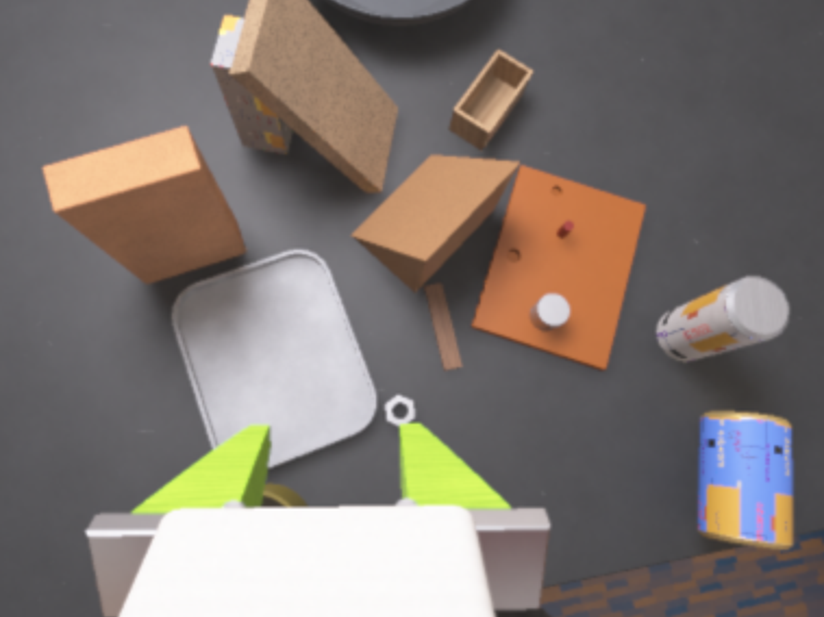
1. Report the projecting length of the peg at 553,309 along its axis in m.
0.032 m
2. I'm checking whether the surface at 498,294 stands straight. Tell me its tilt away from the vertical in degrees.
90°
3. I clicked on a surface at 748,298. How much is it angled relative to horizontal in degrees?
1°
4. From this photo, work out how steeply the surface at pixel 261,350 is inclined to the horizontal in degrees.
0°
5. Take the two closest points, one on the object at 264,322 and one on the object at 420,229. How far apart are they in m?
0.041 m
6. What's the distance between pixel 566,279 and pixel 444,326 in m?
0.132 m
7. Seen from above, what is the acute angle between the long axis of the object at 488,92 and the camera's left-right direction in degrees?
56°
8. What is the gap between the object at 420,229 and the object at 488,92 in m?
0.035 m
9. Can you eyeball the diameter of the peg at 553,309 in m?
0.030 m
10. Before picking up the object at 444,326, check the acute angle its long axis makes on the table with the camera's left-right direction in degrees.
77°
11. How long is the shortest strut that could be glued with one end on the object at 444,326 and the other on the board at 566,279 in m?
0.019 m
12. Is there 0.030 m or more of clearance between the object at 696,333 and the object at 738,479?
Yes
